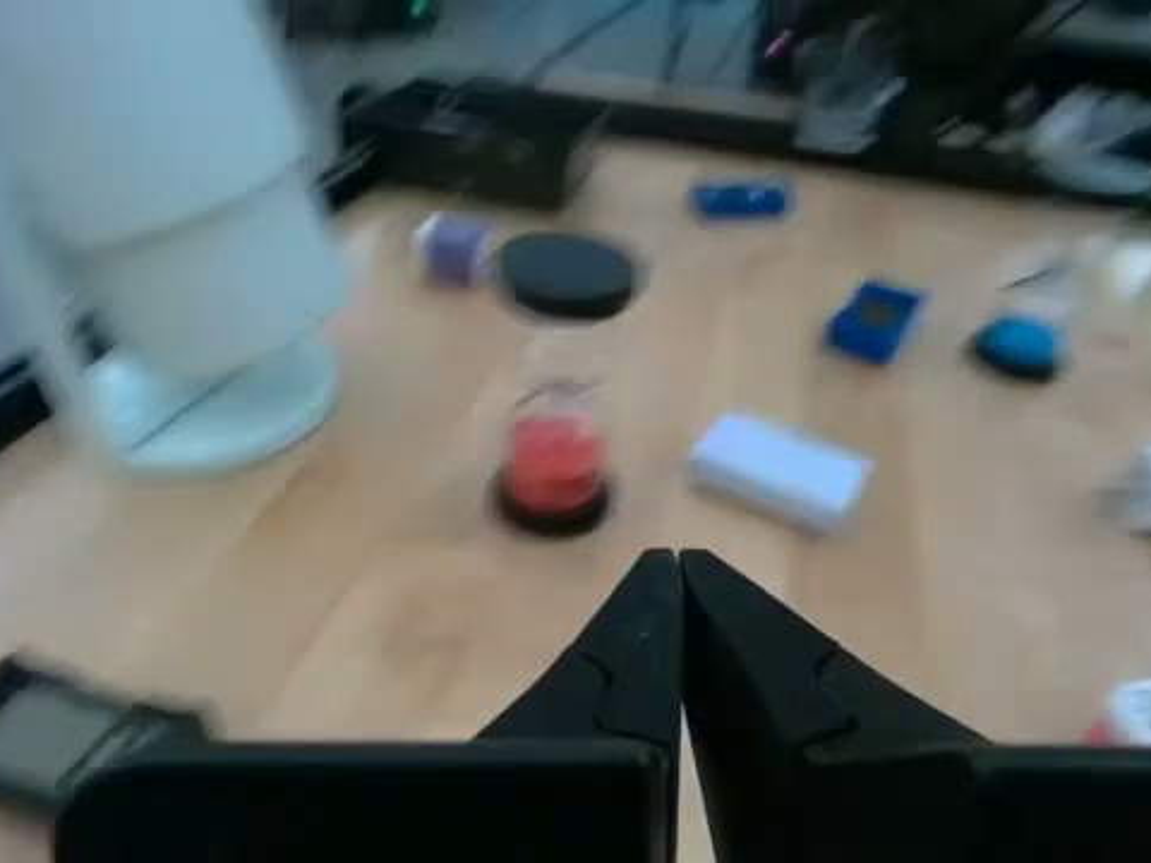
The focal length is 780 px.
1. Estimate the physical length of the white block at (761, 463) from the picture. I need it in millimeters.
61 mm.
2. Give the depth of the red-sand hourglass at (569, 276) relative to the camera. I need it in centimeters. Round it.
23 cm.
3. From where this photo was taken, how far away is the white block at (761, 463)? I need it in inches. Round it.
12 in.
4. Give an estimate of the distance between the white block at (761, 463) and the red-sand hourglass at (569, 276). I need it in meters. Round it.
0.11 m.
